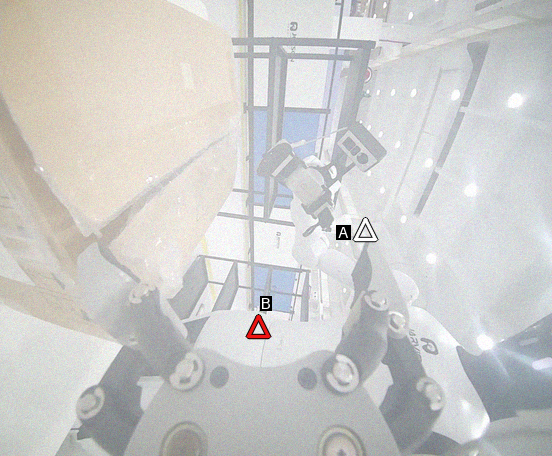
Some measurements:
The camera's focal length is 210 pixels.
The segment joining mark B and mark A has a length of 5568 millimetres.
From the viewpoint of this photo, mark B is 534 millimetres away.
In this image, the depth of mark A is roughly 5397 millimetres.
